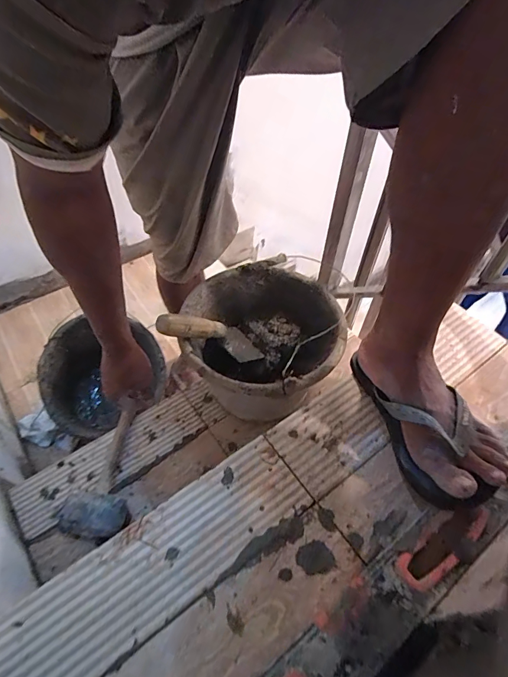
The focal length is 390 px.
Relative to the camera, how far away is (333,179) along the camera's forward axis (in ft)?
3.982

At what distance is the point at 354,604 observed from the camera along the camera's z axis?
36.5 cm

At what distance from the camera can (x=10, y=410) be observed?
0.986 meters

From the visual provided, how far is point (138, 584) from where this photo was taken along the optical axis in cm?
38.5

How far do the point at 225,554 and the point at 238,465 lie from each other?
9.4 centimetres

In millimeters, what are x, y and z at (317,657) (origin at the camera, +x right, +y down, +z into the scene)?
(55, 277, 336)

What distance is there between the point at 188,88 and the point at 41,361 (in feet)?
2.000

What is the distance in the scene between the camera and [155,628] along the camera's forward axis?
14.36 inches

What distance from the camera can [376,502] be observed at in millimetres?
442

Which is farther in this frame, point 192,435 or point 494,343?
point 192,435

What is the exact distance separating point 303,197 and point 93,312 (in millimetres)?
1037

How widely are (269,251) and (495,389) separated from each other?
4.778 feet

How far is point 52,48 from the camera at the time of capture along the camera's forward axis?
0.201 meters

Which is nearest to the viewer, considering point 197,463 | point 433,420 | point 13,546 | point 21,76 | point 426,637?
point 21,76

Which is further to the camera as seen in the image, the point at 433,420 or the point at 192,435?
the point at 192,435

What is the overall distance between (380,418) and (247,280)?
1.219 ft

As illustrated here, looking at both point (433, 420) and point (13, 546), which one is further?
point (13, 546)

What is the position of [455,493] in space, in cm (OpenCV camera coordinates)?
(20.3, 15.6, 38.8)

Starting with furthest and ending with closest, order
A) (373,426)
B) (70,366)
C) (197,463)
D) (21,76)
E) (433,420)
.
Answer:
(70,366) > (197,463) > (373,426) > (433,420) > (21,76)

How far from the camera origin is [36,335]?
1.186m

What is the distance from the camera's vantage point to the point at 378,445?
18.99 inches

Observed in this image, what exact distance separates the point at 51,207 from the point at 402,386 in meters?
0.439

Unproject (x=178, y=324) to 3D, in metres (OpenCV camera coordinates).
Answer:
(-0.114, -0.021, 0.586)
